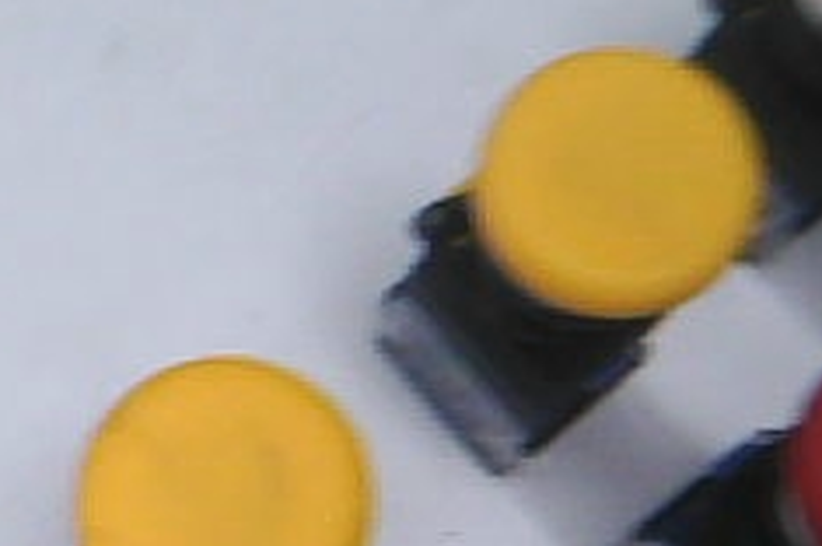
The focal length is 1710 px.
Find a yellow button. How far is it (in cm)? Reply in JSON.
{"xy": [617, 187], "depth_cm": 22.7}
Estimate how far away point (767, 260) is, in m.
0.309
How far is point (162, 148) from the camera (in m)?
0.307
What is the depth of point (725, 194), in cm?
22.8
